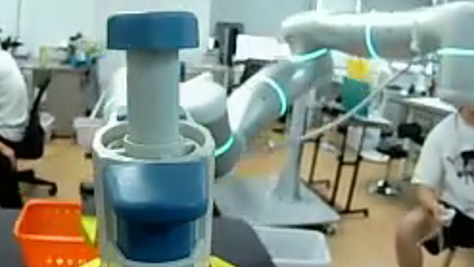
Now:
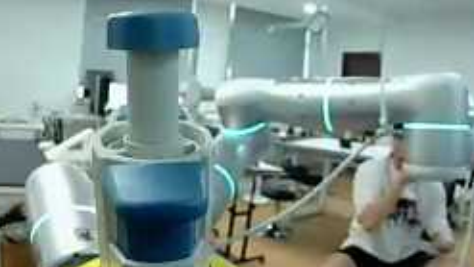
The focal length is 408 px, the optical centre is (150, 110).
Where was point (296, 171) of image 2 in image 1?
[410, 129]
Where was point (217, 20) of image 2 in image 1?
out of view
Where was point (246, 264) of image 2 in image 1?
[350, 216]
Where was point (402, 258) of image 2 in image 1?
out of view
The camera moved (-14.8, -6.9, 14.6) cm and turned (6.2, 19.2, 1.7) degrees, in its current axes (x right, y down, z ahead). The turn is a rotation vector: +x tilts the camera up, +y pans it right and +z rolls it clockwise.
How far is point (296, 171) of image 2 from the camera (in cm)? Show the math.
Same point in image 1: (410, 129)
Lens distortion: too large to triangulate
Estimated depth ≈ 350.6 cm
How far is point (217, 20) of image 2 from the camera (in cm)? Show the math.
Same point in image 1: out of view, so can't triangulate
Estimated depth ≈ 623.1 cm
